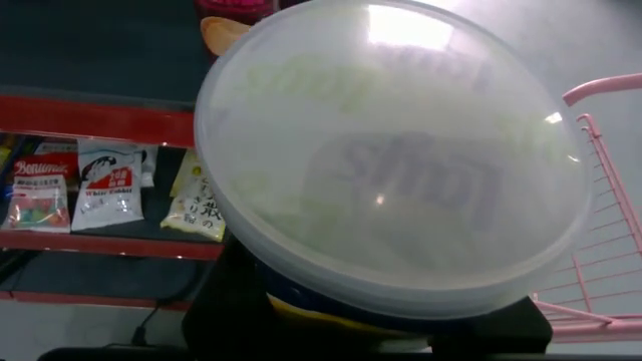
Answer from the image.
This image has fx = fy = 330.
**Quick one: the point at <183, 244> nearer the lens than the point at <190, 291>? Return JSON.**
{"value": true}

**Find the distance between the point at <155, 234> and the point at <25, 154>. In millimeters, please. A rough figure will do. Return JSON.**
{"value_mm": 346}

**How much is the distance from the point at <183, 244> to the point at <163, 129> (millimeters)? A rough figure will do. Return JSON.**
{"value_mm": 414}

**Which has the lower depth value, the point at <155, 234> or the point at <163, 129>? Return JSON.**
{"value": "point at <163, 129>"}

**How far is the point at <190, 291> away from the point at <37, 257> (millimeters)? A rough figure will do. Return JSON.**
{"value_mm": 477}

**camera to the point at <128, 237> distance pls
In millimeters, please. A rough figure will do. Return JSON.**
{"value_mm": 676}

